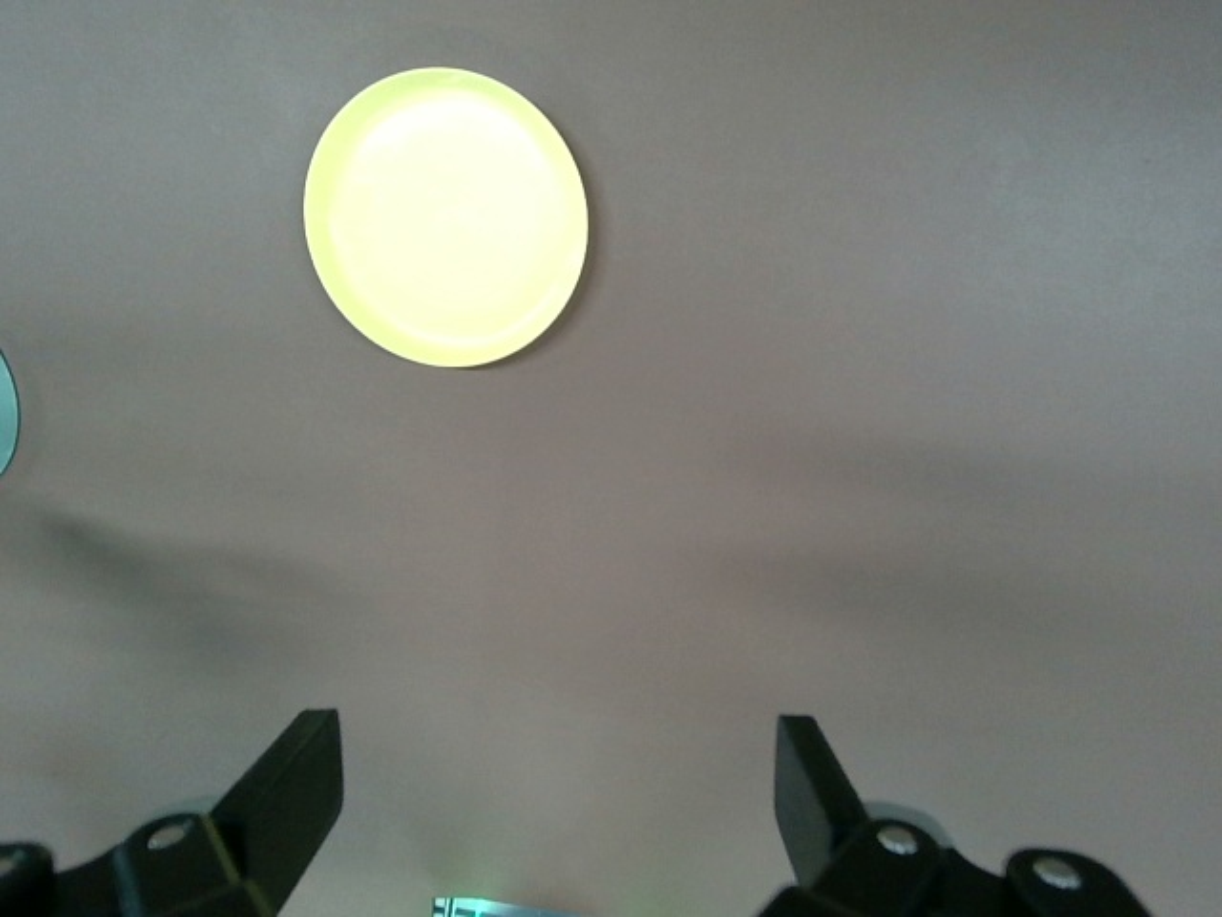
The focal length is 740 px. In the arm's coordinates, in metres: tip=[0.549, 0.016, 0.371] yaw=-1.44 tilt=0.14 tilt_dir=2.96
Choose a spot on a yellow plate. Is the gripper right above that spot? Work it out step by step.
Yellow plate: at (447, 216)
Where the gripper would land: (618, 413)
Gap right in the image ≈ -0.112 m
Gap up in the image ≈ 0.135 m
Image right, in the arm's axes = (cos(yaw), sin(yaw)) = (cos(-1.44), sin(-1.44)) = (0.130, -0.991)
Image up, in the arm's axes = (-sin(yaw), cos(yaw)) = (0.991, 0.130)
Move = gap right · image right + gap up · image up = -0.112 · (0.130, -0.991) + 0.135 · (0.991, 0.130) = (0.119, 0.129) m
Goal = tip + move = (0.549, 0.016) + (0.119, 0.129) = (0.668, 0.145) m
Distance to move = √(0.119² + 0.129²) = 0.176 m
Lined up (within 0.02 m)? 0.176 ≥ 0.02, so no
